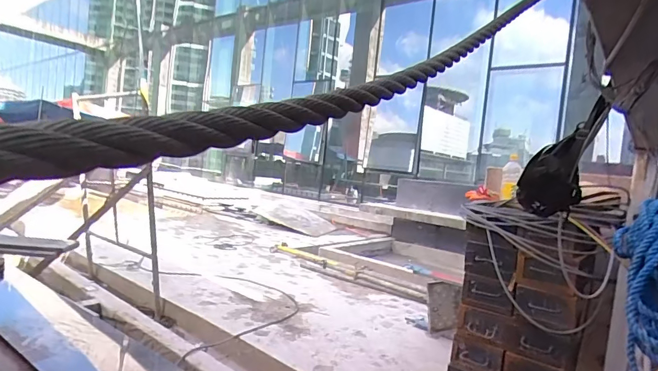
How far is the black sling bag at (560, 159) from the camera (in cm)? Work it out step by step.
Edges: (516, 190), (610, 105)
True size ≈ 37.7 cm
Size in the image = √((610 − 516)² + (190 − 105)²) = 127 px
Focal length ≈ 420 px
Distance = focal length × true size / size in the image = 420 × 37.7 / 127 = 124.7 cm
